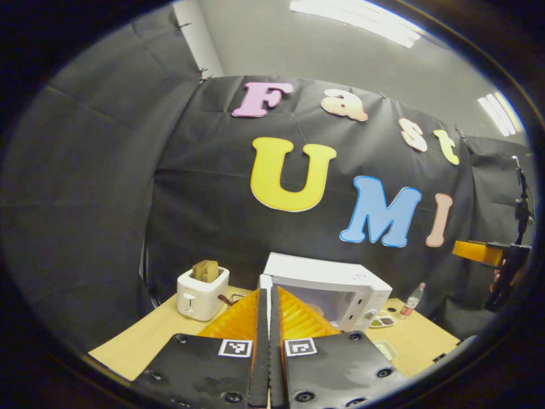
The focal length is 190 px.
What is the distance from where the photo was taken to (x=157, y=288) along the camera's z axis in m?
0.799

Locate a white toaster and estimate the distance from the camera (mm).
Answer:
(202, 292), 436 mm

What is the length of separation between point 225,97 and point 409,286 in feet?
5.596

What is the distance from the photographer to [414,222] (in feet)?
2.468

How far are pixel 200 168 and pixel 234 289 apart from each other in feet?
2.265

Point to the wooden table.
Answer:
(154,335)

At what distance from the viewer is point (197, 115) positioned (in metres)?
0.864

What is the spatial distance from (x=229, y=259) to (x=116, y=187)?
0.655 m

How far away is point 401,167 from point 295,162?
581 millimetres

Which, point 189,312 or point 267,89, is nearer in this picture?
point 189,312

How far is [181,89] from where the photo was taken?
0.804m

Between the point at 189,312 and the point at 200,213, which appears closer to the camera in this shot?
the point at 189,312

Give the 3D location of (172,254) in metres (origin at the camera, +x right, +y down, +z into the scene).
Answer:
(-0.517, 0.296, 0.808)

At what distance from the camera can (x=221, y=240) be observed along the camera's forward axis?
81.3 cm

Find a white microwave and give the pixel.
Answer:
(327, 276)

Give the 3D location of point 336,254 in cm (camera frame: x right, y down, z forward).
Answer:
(30.4, 26.4, 78.6)

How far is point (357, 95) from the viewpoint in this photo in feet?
2.681

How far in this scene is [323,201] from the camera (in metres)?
0.792

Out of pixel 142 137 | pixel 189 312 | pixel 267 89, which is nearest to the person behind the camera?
pixel 189 312

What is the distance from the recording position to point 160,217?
0.815 meters
